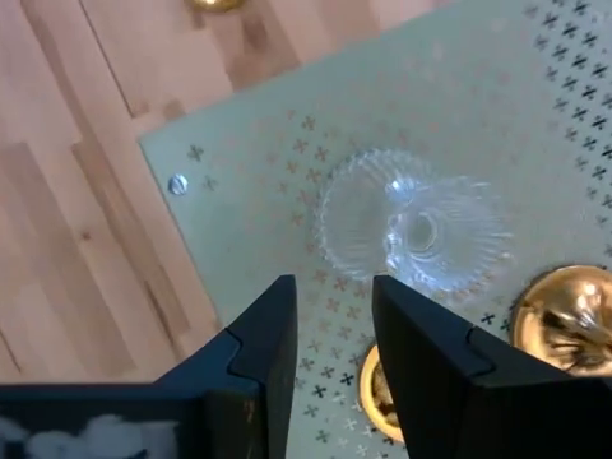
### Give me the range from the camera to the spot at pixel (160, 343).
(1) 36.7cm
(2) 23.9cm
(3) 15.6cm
(1)

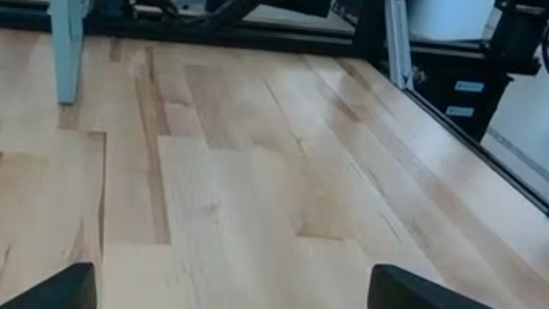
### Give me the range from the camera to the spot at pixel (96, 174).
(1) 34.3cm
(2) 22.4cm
(1)

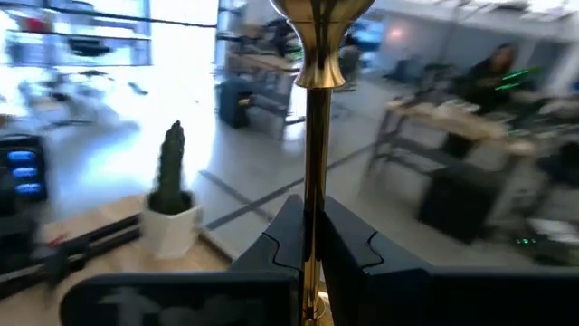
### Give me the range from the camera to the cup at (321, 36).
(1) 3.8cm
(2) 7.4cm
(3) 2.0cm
(2)

